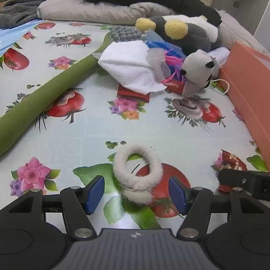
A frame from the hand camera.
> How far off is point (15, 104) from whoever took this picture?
I'd estimate 0.230 m.
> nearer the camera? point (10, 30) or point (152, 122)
Point (152, 122).
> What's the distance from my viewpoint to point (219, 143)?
The camera is 0.262 m from point (219, 143).
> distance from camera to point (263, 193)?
0.113 m.
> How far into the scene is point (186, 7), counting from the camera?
The camera is 0.524 m from point (186, 7).
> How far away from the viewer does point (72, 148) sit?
0.204 m or so.
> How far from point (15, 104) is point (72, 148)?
My estimate is 0.131 m.
